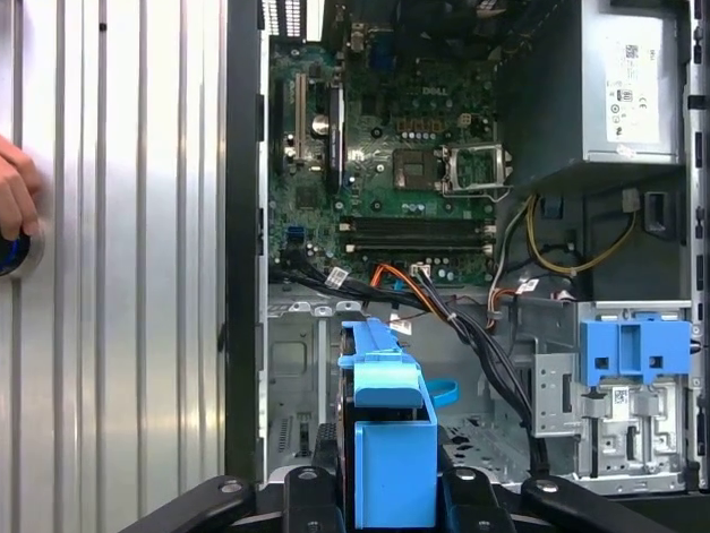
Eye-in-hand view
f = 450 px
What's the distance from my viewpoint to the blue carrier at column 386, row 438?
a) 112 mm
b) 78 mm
a) 112 mm
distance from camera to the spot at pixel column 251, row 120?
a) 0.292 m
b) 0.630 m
a) 0.292 m
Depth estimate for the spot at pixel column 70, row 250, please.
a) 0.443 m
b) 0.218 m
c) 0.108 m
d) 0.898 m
a) 0.443 m
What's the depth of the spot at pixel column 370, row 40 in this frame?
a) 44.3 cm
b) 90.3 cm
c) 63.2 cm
a) 44.3 cm
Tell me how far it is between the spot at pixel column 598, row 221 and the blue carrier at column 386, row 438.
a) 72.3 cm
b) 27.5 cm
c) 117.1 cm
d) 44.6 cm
d) 44.6 cm
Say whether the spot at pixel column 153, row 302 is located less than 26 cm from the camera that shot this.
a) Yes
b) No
b) No
